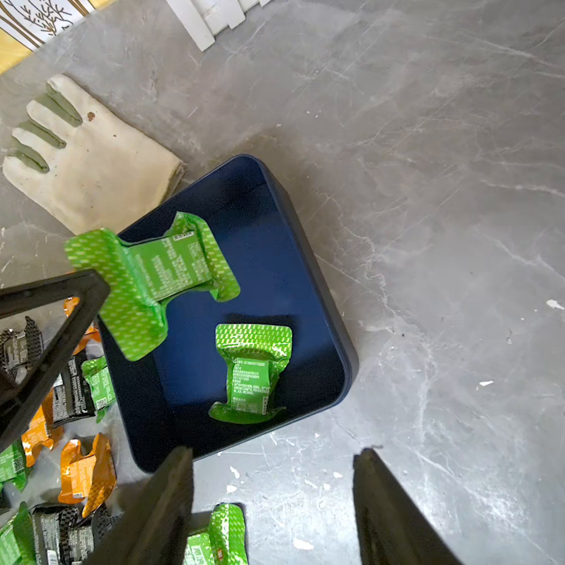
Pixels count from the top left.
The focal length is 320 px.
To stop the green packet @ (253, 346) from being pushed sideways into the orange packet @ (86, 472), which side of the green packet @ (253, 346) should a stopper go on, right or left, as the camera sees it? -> left
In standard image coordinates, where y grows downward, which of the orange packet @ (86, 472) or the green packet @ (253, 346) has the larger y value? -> the orange packet
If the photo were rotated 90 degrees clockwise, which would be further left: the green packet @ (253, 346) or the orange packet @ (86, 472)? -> the orange packet
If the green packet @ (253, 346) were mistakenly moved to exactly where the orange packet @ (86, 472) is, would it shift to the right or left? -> left
